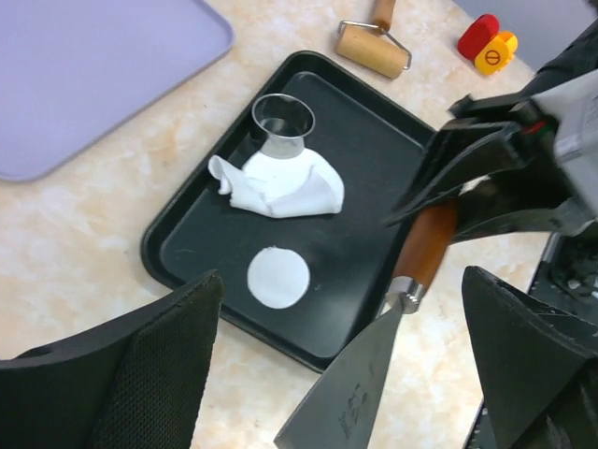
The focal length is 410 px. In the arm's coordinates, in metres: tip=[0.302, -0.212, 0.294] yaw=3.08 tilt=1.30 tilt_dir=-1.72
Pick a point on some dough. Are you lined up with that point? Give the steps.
Dough: pixel (278, 273)
Where the gripper would land if lowered vertically: (260, 354)
Offset right in the image ≈ 0.012 m
Offset up in the image ≈ 0.081 m
Image right, in the arm's axes = (cos(yaw), sin(yaw)) = (cos(3.08), sin(3.08)) = (-0.998, 0.062)
Image up, in the arm's axes = (-sin(yaw), cos(yaw)) = (-0.062, -0.998)
Move = offset right × image right + offset up × image up = 0.012 × (-0.998, 0.062) + 0.081 × (-0.062, -0.998) = (-0.017, -0.080) m
Target = tip + move = (0.302, -0.212) + (-0.017, -0.080) = (0.285, -0.292) m
Length of the move = √((-0.017)² + (-0.080)²) = 0.082 m
Lined up (within 0.02 m)? 0.082 ≥ 0.02, so no
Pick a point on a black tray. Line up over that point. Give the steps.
Black tray: pixel (205, 236)
Where the gripper would land if lowered vertically: (260, 354)
Offset right in the image ≈ -0.066 m
Offset up in the image ≈ 0.113 m
Image right, in the arm's axes = (cos(yaw), sin(yaw)) = (cos(3.08), sin(3.08)) = (-0.998, 0.062)
Image up, in the arm's axes = (-sin(yaw), cos(yaw)) = (-0.062, -0.998)
Move = offset right × image right + offset up × image up = -0.066 × (-0.998, 0.062) + 0.113 × (-0.062, -0.998) = (0.059, -0.117) m
Target = tip + move = (0.302, -0.212) + (0.059, -0.117) = (0.361, -0.329) m
Length of the move = √(0.059² + (-0.117)²) = 0.131 m
Lined up to begin with (within 0.02 m)? 0.131 ≥ 0.02, so no
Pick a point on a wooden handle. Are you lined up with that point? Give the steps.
Wooden handle: pixel (430, 236)
Where the gripper would land if lowered vertically: (260, 354)
Offset right in the image ≈ 0.075 m
Offset up in the image ≈ 0.051 m
Image right, in the arm's axes = (cos(yaw), sin(yaw)) = (cos(3.08), sin(3.08)) = (-0.998, 0.062)
Image up, in the arm's axes = (-sin(yaw), cos(yaw)) = (-0.062, -0.998)
Move = offset right × image right + offset up × image up = 0.075 × (-0.998, 0.062) + 0.051 × (-0.062, -0.998) = (-0.078, -0.046) m
Target = tip + move = (0.302, -0.212) + (-0.078, -0.046) = (0.224, -0.258) m
Length of the move = √((-0.078)² + (-0.046)²) = 0.091 m
Lined up (within 0.02 m)? 0.091 ≥ 0.02, so no
